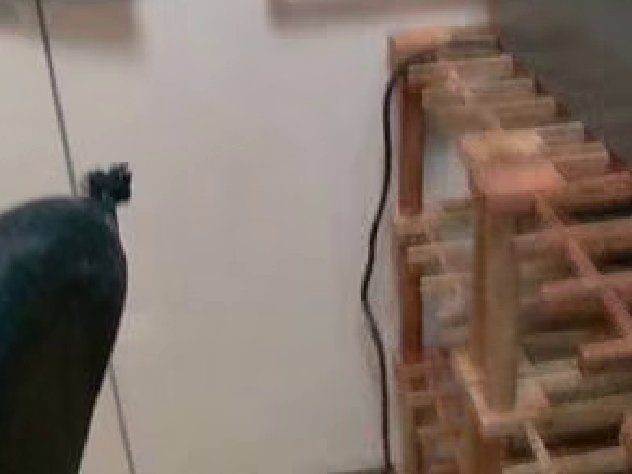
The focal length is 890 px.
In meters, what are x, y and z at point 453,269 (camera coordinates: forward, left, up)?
(0.851, -0.130, -0.030)

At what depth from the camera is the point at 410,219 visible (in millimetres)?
829

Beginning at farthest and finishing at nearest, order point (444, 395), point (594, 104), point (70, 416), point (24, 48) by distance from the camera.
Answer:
point (444, 395), point (24, 48), point (594, 104), point (70, 416)

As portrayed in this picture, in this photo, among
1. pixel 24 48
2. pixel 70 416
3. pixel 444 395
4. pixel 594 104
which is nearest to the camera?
pixel 70 416

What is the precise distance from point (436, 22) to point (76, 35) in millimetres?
302

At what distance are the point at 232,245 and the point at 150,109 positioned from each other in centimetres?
16.3

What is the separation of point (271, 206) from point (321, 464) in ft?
1.161

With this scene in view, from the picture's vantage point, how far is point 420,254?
840 millimetres

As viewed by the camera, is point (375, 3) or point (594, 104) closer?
point (594, 104)

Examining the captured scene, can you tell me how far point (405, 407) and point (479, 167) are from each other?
45.6 cm

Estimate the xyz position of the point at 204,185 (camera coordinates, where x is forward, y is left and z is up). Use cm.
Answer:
(80.6, 10.2, 4.8)

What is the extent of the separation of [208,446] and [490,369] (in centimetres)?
46.5

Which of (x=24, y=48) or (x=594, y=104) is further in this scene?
(x=24, y=48)

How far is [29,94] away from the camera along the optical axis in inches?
28.85

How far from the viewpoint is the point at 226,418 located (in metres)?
0.974

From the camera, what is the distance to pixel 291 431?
3.277 feet

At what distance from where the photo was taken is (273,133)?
30.96 inches

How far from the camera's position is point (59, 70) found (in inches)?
28.53

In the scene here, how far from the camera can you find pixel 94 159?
775 millimetres

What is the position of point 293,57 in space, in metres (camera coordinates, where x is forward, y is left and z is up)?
(0.748, 0.020, 0.154)

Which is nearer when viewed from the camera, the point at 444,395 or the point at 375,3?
the point at 375,3

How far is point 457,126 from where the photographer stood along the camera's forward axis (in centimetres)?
64.0

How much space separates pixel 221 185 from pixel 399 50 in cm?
20.5
